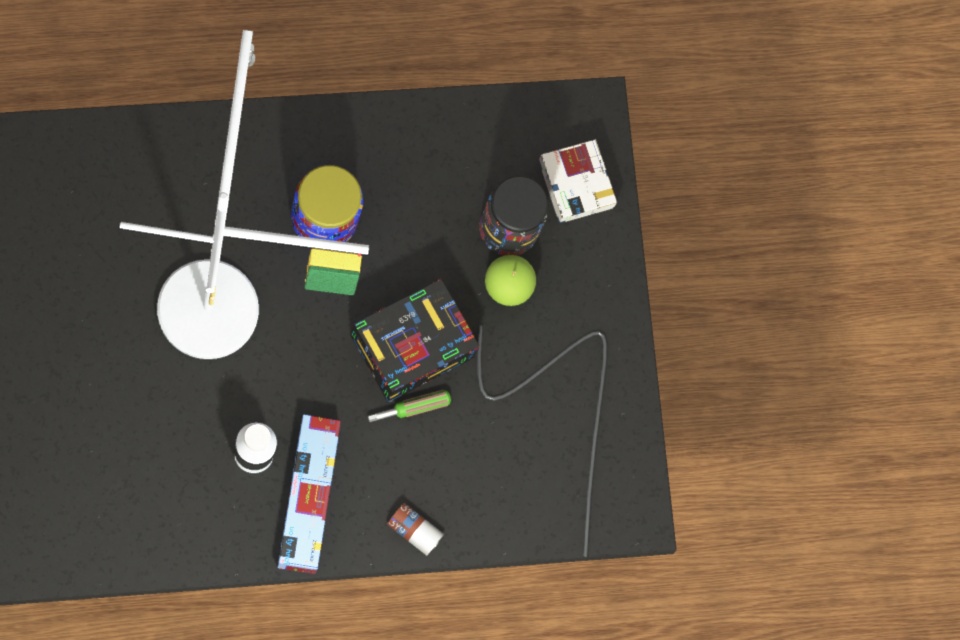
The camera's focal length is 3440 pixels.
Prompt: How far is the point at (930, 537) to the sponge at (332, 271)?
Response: It comes to 1.32 m.

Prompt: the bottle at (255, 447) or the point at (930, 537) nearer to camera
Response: The bottle at (255, 447) is nearer the lens.

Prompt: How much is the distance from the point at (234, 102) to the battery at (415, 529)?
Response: My estimate is 0.64 m.

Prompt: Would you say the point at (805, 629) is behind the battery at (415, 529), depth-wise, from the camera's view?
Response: Yes.

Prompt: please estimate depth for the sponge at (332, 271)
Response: I'd estimate 3.84 m.

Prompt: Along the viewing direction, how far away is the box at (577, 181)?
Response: Roughly 4.23 m from the viewpoint.

